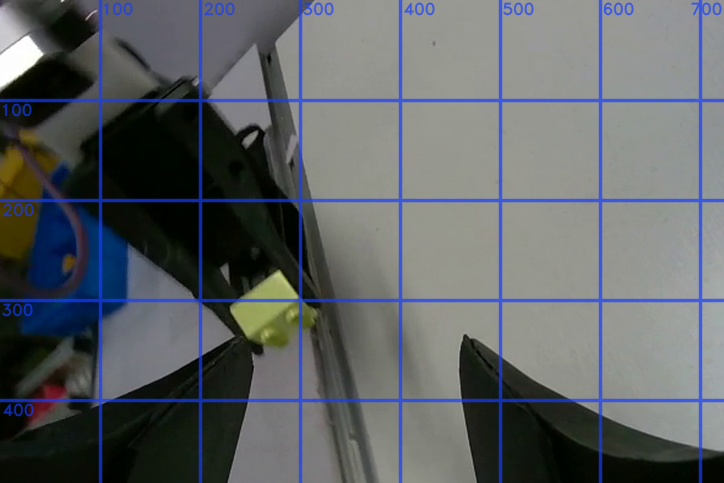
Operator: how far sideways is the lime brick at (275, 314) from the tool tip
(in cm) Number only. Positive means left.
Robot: 4.4
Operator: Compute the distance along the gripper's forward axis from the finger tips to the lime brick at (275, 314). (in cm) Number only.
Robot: 6.0
